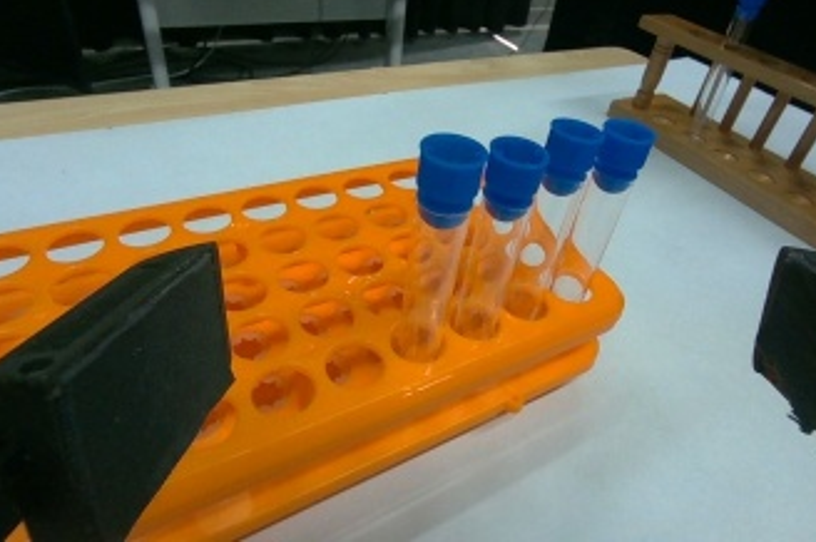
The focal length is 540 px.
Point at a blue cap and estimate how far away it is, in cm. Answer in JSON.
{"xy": [454, 155], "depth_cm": 13.1}
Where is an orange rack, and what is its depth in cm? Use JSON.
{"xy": [332, 411], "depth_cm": 15.2}
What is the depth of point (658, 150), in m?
0.43
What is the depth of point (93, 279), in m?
0.18
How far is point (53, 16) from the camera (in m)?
1.31
